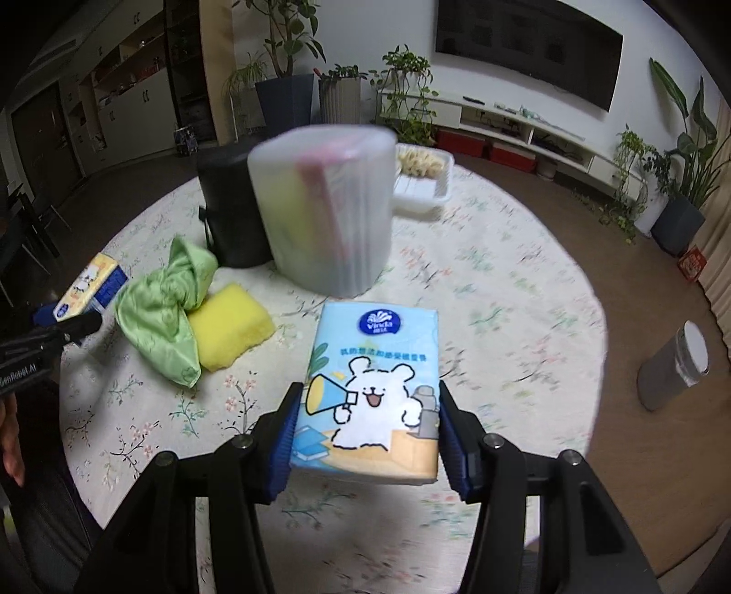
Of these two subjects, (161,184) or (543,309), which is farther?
(161,184)

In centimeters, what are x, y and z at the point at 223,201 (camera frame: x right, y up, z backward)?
(-12.6, 10.2, -21.0)

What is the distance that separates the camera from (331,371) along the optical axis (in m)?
0.103

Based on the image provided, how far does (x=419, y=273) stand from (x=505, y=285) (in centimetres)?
9.0

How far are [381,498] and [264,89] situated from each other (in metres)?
2.161

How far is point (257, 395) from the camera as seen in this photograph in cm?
18.5

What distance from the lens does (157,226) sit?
0.322 meters

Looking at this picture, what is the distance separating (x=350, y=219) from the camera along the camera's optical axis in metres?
0.185

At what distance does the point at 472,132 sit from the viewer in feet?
4.992

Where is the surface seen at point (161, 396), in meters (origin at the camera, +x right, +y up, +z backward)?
(-0.167, -0.065, -0.177)

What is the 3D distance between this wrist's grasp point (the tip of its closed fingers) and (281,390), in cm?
8.7

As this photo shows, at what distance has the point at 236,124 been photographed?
5.804 ft

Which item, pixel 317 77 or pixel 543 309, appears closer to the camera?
pixel 543 309

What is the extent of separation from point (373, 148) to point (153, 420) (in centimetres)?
26.1

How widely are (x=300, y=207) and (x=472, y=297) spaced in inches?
6.57

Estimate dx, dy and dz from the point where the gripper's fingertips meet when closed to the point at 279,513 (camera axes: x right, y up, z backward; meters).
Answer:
(-0.055, -0.085, -0.007)

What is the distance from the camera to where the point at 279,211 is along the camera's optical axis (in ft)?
0.637

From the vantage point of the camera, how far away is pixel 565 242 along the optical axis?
1.096m

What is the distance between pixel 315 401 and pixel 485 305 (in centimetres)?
19.4

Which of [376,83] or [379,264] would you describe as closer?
[379,264]

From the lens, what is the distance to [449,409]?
0.094 m

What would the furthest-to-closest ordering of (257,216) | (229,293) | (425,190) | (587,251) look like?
(587,251), (425,190), (257,216), (229,293)

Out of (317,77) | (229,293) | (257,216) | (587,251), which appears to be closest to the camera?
(229,293)

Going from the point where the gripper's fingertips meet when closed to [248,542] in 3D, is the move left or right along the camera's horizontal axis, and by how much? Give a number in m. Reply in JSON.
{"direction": "left", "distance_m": 0.026}

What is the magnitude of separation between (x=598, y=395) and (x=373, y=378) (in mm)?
227

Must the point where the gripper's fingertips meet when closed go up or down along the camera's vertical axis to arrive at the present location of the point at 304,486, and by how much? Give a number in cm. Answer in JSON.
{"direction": "down", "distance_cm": 6.9}

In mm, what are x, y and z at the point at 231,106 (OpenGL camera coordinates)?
(-1122, 1750, -1636)
